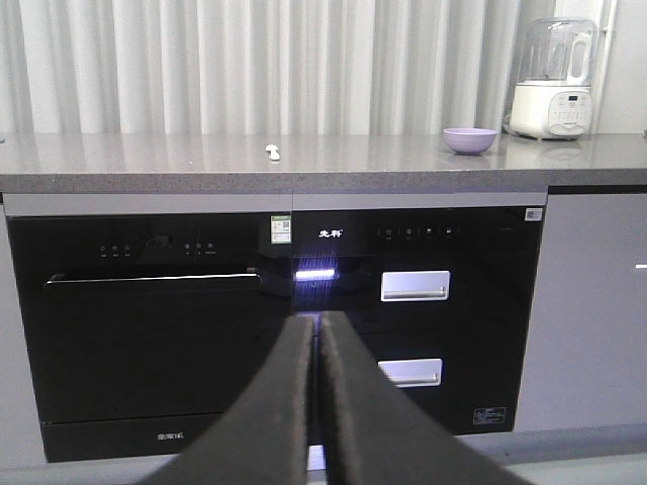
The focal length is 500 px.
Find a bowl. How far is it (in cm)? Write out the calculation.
Location: (463, 140)
Endpoints: (446, 141), (492, 141)
Size in pixels = 492 - 446 = 46 px
Physical size ≈ 11.1 cm
Distance = focal length · physical size / size in pixels = 500 · 11.1 / 46 = 120.7 cm
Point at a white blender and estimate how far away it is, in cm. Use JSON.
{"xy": [551, 105], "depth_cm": 150.3}
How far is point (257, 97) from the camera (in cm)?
163.5
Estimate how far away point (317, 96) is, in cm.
164.7
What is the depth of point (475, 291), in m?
1.155
